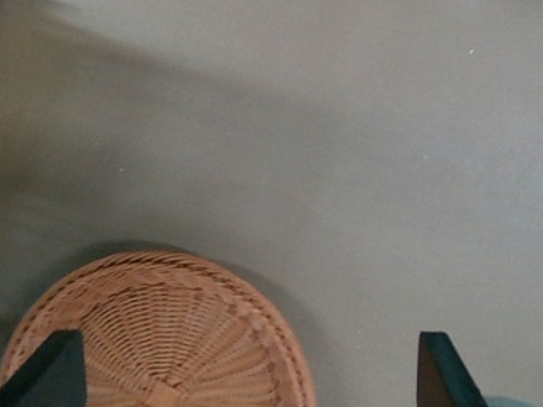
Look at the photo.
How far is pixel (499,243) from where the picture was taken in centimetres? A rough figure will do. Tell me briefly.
Estimated at 55 cm.
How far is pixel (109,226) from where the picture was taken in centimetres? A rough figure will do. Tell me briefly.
Estimated at 58 cm.
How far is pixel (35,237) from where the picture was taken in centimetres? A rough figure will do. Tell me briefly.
Estimated at 59 cm.
